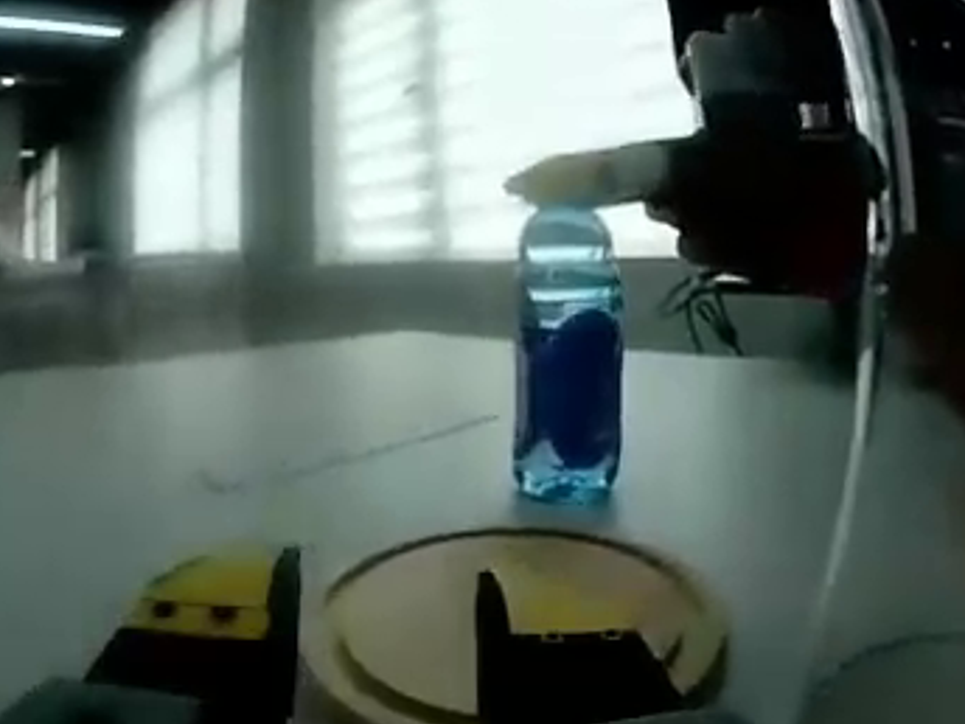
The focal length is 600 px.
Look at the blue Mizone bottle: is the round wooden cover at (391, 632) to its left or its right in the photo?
Left.
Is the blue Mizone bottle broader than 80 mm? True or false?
False.
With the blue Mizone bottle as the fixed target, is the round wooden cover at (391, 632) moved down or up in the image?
Up.
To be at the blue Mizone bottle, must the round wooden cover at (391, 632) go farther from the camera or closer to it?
Farther.
